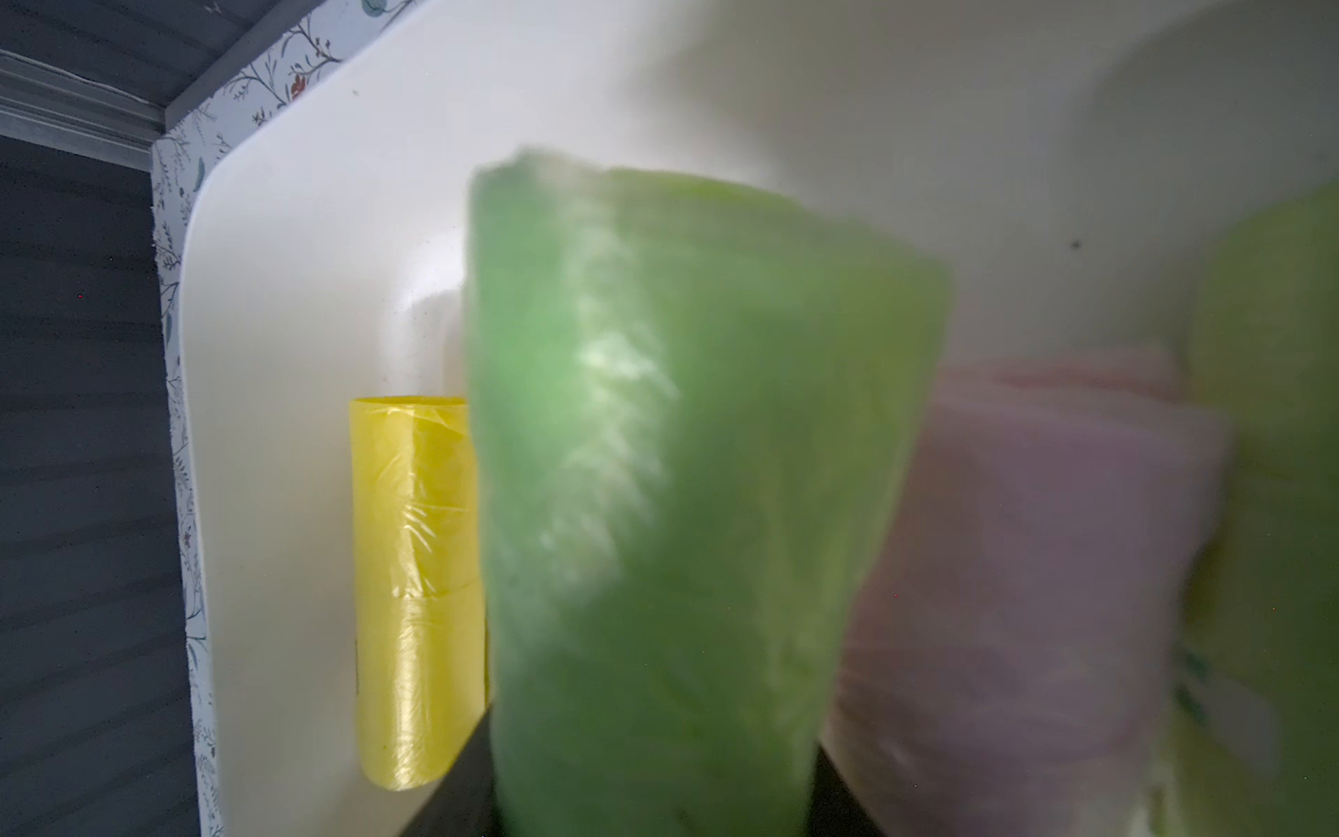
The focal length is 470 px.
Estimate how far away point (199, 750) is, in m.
0.41
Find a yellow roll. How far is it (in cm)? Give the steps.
Position in the image: (415, 510)
Edge pixels: (414, 398), (423, 783)
Size in the image = √((423 - 414)² + (783 - 398)²) = 385 px
True size ≈ 12.4 cm
Distance from the camera = focal length × true size / size in the image = 470 × 12.4 / 385 = 15.1 cm
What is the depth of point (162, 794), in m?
0.46
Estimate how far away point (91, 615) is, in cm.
41.7
